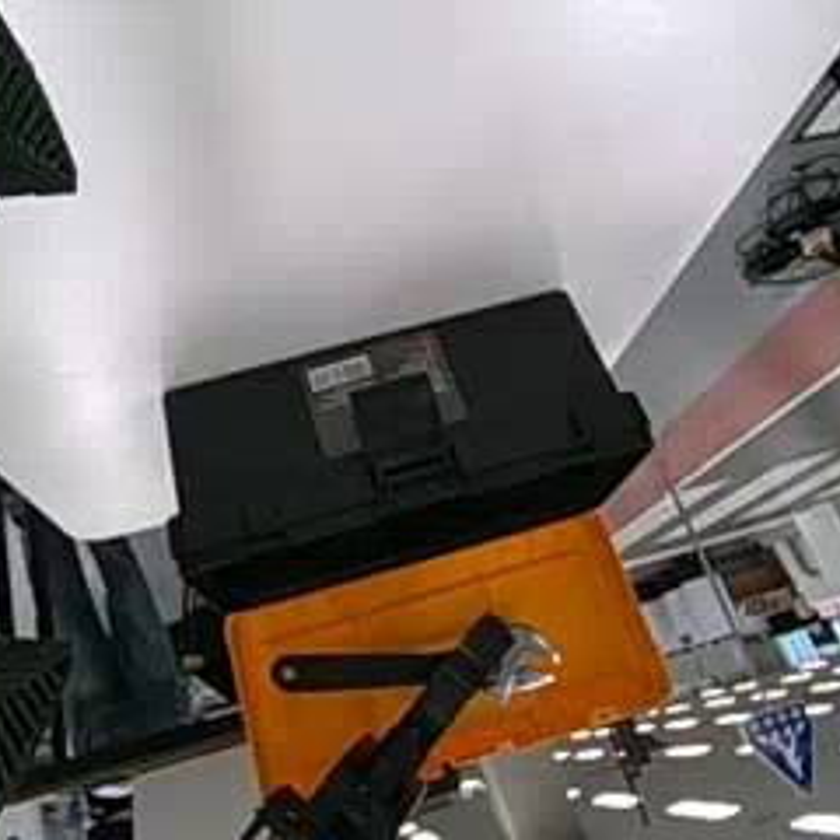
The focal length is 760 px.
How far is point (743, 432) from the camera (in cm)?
420.3
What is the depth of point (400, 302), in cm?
56.4
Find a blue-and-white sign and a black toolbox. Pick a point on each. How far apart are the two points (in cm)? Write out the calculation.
Blue-and-white sign: at (775, 729), depth ≈ 422.4 cm
Black toolbox: at (400, 446), depth ≈ 53.8 cm
Offset in the image plane ≈ 289.3 cm
Depth offset = 422.4 - 53.8 = 368.6 cm
Straight-line distance = √(offset in the image plane² + depth offset²) = √(289.3² + 368.6²) = 468.6 cm
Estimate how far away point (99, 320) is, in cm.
48.0
